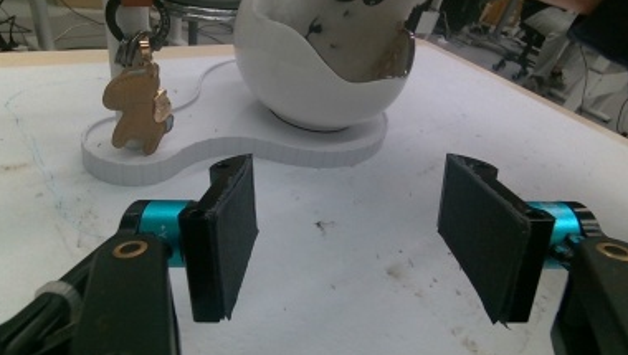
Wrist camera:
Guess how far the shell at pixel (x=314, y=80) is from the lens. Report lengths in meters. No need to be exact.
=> 0.23 m
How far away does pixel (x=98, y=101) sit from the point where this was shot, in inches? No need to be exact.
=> 11 in
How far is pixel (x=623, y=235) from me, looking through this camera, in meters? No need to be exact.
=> 0.30 m
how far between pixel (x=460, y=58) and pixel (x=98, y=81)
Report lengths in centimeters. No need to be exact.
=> 57 cm
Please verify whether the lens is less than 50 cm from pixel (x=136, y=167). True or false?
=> True
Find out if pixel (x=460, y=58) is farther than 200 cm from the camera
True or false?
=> False
